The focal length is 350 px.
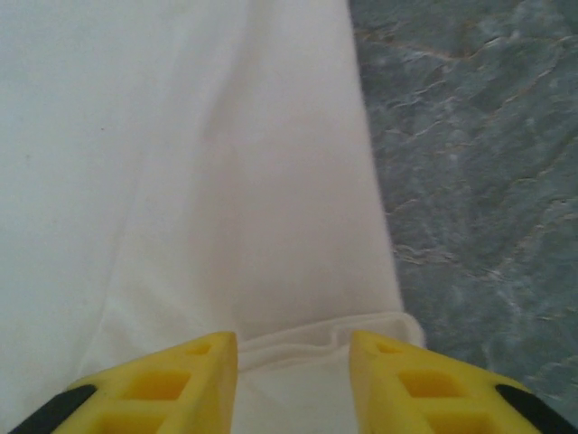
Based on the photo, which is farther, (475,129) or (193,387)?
(475,129)

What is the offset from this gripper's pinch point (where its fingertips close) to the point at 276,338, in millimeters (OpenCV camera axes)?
(-6, 7, 25)

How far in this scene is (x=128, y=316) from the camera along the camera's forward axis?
120mm

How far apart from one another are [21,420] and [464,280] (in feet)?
0.53

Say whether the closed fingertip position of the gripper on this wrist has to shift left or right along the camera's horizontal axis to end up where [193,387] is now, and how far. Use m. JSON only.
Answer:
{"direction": "left", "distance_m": 0.018}

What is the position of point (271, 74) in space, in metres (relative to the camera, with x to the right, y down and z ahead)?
(-0.007, -0.045, 0.115)

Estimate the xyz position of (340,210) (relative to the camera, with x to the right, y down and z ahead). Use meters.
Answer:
(0.016, -0.001, 0.117)

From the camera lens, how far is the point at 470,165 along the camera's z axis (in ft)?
0.38

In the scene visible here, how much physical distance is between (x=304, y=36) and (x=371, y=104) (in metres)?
0.03

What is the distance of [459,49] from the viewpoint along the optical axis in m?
0.11

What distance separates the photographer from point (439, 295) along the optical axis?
0.390 feet

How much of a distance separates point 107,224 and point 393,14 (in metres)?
0.12

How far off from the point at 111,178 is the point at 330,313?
0.09 meters

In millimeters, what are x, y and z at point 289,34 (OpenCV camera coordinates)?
(-1, -58, 114)

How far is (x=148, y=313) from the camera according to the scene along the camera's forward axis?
12.0 cm

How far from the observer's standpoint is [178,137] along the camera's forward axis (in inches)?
4.58

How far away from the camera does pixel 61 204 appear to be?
0.12 meters

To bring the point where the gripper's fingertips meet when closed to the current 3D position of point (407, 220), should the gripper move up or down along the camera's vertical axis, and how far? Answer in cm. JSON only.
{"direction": "up", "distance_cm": 3.3}

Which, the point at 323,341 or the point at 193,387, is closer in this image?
the point at 193,387

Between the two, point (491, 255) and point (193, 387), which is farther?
point (491, 255)

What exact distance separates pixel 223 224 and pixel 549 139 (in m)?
0.11

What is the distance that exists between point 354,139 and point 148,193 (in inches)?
2.78

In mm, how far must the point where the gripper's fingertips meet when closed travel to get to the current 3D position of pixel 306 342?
26

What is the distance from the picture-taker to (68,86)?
116mm

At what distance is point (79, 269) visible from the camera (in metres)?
0.12
